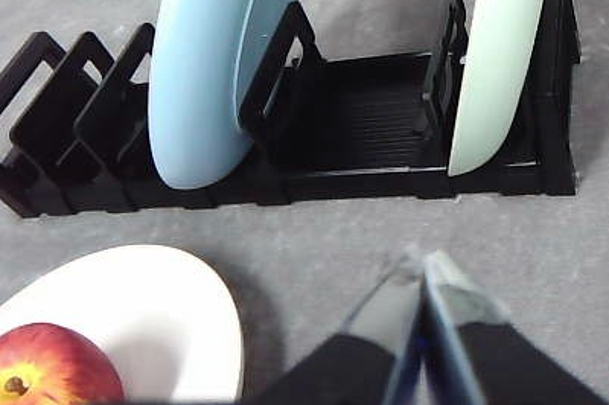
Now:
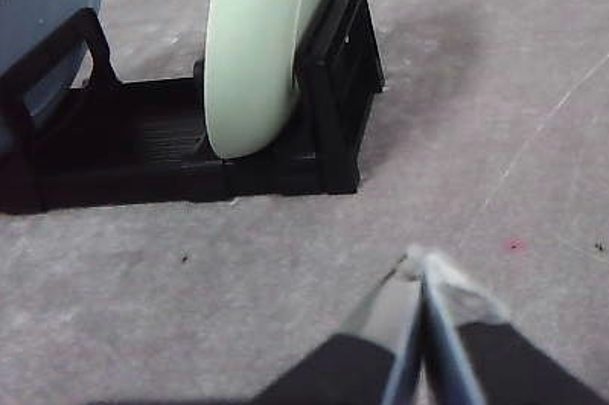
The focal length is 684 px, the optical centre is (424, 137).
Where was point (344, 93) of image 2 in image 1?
[562, 102]
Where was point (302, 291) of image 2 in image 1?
[544, 308]
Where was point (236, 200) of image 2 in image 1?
[459, 198]
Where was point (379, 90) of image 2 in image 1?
[578, 61]
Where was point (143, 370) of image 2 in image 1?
hidden
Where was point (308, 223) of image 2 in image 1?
[534, 229]
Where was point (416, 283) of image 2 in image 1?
on the gripper
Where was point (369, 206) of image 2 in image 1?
[591, 212]
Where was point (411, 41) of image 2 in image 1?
out of view
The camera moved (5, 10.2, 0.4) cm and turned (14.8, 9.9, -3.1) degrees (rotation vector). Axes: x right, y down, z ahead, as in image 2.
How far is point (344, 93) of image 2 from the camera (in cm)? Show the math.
Same point in image 1: (562, 102)
Lens distortion: small
Without the rotation = (562, 102) rotated by (-14.8, -9.9, 3.1) degrees = (440, 284)
Shift in y = 284 - 93 = 191 px
Pixels from centre = 284 - 137 = 147 px
Depth = (focal length * move down - pixels from centre * move ahead) / shift = (684 * 10.2 - 147 * 0.4) / 191 = (6976.8 - 58.8) / 191 = 6918 / 191 = 36.2 cm
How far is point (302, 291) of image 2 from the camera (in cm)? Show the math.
Same point in image 1: (544, 308)
Lens distortion: small
Without the rotation = (544, 308) rotated by (-14.8, -9.9, 3.1) degrees = (415, 513)
Shift in y = 513 - 291 = 222 px
Pixels from centre = 513 - 137 = 376 px
Depth = (focal length * move down - pixels from centre * move ahead) / shift = (684 * 10.2 - 376 * 0.4) / 222 = (6976.8 - 150.4) / 222 = 6826.4 / 222 = 30.7 cm
